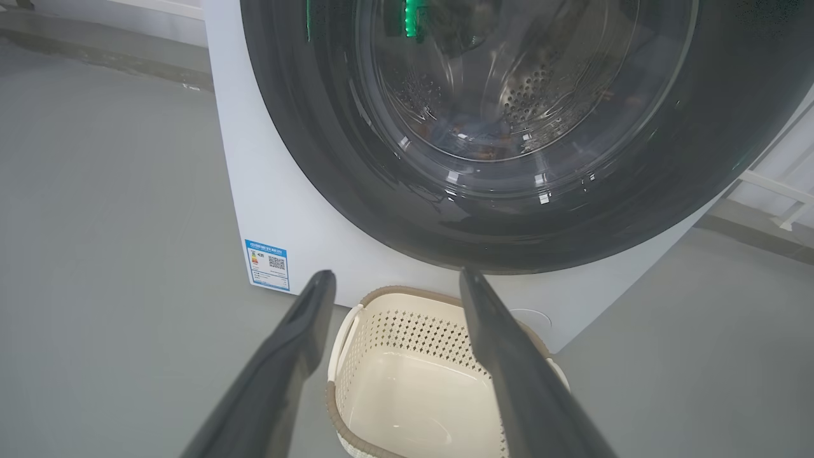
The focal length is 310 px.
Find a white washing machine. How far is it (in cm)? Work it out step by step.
Location: (541, 182)
Edge pixels: (229, 176), (737, 176)
Apparent size = 737 - 229 = 508 px
Real size ≈ 54.8 cm
Distance = focal length × real size / apparent size = 310 × 54.8 / 508 = 33.4 cm
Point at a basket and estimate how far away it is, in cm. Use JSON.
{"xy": [411, 401], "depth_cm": 48.9}
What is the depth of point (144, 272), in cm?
53.6
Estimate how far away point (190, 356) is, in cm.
45.4
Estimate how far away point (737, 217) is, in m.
1.100
